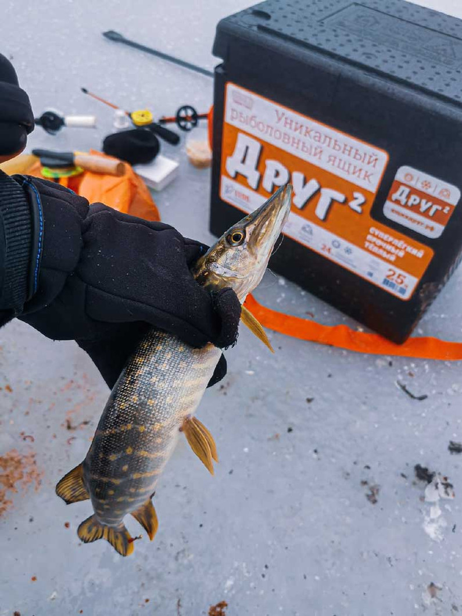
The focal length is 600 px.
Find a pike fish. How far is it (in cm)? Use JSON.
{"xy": [167, 394], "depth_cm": 50.8}
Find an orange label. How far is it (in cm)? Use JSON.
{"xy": [318, 188], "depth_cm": 66.5}
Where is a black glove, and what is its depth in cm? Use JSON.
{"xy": [117, 280], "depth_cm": 48.8}
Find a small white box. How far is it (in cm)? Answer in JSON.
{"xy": [157, 172], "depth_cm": 86.2}
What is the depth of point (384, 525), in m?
0.60
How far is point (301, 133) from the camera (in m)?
0.64
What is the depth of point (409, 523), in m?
0.60
